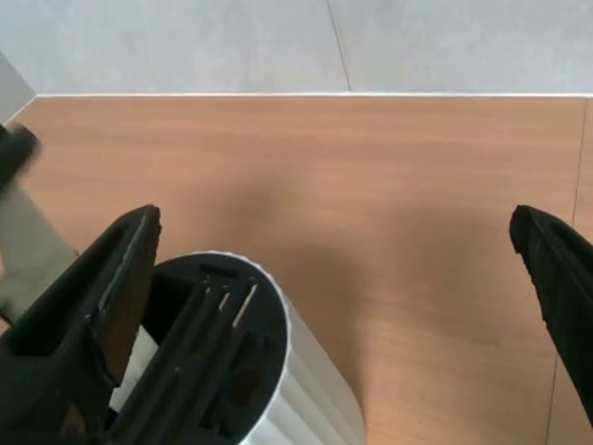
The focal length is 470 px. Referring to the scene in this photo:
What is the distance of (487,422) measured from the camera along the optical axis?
37.2cm

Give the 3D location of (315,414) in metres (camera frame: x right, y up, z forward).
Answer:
(0.010, -0.109, 0.268)

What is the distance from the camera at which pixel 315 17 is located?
65.6cm

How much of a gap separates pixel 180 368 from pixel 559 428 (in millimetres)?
293

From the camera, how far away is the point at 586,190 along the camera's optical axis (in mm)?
489

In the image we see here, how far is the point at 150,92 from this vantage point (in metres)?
0.924

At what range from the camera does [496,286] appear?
44.6cm

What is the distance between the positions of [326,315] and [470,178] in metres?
0.232

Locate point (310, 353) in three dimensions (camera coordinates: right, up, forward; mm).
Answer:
(8, -75, 271)

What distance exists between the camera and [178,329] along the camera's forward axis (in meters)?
0.269

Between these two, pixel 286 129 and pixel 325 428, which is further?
pixel 286 129

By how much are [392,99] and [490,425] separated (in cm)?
46.9

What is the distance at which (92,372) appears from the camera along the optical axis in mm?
82

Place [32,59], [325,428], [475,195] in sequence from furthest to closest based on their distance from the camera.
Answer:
[32,59]
[475,195]
[325,428]

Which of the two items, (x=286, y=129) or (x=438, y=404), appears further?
(x=286, y=129)

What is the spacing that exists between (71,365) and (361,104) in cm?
67.4

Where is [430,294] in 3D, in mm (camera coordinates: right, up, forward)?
(130, -71, 461)

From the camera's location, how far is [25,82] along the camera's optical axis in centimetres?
105.9

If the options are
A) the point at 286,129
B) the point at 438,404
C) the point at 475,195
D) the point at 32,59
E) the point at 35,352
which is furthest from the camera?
the point at 32,59

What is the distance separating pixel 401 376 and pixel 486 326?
0.295 feet

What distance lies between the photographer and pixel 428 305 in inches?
17.88

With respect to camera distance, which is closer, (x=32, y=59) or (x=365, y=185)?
(x=365, y=185)

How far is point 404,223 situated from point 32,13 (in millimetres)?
813
